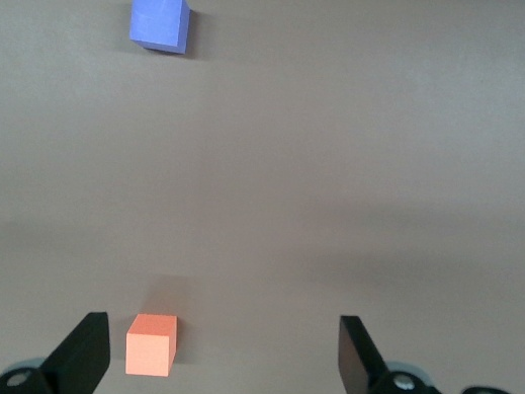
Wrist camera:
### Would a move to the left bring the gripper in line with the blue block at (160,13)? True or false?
True.

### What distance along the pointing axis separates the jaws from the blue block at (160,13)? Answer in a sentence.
The gripper's remaining advance to be level with the blue block at (160,13) is 13.3 in.

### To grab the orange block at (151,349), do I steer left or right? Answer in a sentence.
Relative to the gripper, the orange block at (151,349) is on the left.

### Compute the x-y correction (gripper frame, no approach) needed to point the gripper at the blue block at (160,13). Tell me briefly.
Shift 3.9 in left and 8.8 in up.

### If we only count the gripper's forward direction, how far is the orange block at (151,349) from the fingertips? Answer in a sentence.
Along the gripper's pointing direction, the orange block at (151,349) lies ahead of the fingertips by 14.2 in.

